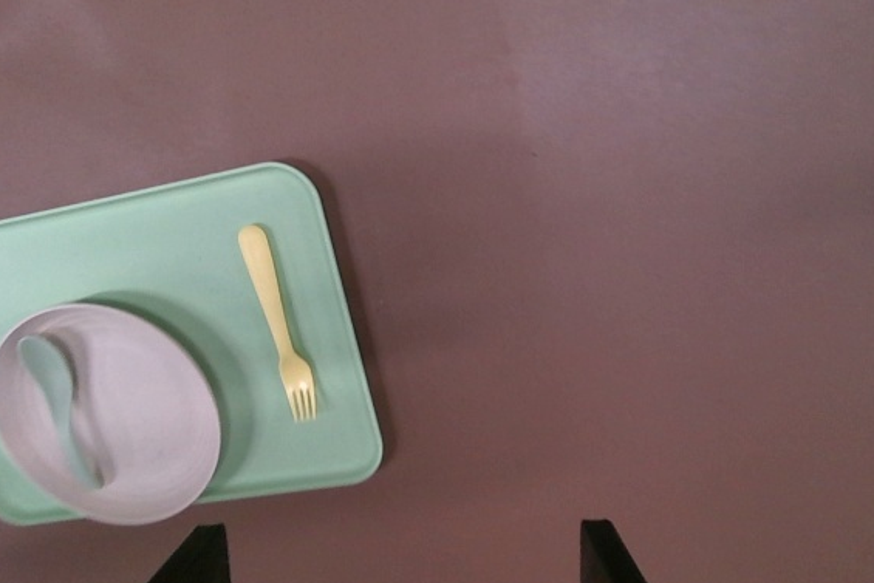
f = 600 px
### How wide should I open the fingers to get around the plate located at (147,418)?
It's about 19.9 centimetres across.

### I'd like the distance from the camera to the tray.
That's 46.1 centimetres.

